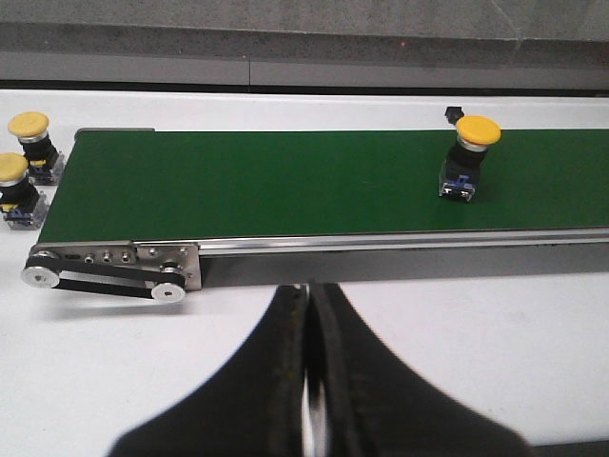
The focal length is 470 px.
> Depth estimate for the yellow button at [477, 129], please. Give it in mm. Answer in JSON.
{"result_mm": 419}
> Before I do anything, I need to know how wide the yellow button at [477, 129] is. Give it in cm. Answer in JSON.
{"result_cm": 3.9}
